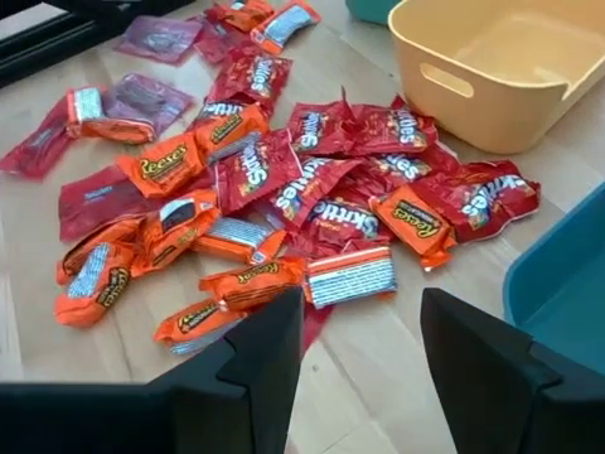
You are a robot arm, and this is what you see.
**Question:** Poking the orange wrapper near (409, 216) so it moves away from the image's vertical centre line: left or right side?
**Answer:** left

**Question:** Would the test x > width / 2 evaluate to true for the orange bin near (502, 58)?
**Answer:** yes

**Question:** Would taping a card over the left half of the image leave the orange wrapper mostly uncovered?
**Answer:** yes

**Question:** Which side edge, right or left, could the orange bin near (502, 58) reach only after the longer sideways trip?
**Answer:** left

